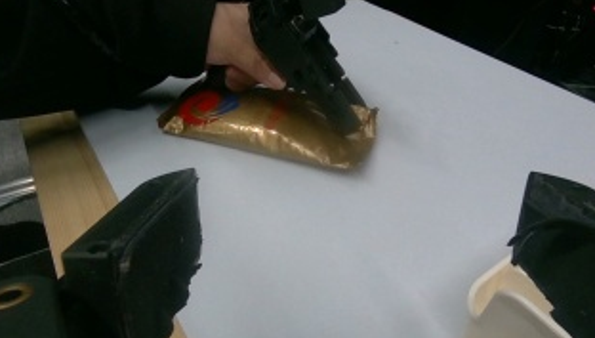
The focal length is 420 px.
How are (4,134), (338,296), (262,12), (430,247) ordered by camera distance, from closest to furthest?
(338,296) → (430,247) → (262,12) → (4,134)

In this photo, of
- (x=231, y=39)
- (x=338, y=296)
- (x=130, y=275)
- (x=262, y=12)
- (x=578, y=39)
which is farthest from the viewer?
(x=578, y=39)

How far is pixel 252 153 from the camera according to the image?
38.0cm

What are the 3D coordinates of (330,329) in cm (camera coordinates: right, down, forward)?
(2.0, 9.6, 24.5)

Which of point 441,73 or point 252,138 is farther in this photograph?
point 441,73

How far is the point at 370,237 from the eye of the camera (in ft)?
0.988

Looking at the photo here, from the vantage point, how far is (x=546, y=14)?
1.485m

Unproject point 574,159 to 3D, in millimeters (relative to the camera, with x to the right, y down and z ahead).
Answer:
(262, -9, 378)

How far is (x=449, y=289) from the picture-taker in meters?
0.267

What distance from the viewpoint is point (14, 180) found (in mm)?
1223

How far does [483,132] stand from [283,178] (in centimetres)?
21.4

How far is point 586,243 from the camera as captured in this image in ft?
0.238

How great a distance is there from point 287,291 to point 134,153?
0.662 ft

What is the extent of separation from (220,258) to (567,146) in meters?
0.348

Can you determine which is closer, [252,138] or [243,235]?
[243,235]

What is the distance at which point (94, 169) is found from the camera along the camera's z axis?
0.374 m

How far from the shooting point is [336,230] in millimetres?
308

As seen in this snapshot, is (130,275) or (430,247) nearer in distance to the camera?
(130,275)

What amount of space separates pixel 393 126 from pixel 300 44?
0.461 feet

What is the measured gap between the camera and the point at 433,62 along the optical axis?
53.8cm

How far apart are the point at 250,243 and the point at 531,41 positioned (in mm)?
1622

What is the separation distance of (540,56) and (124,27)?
174.1 centimetres

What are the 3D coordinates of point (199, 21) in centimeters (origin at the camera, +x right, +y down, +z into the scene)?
(-8.6, -13.0, 37.2)
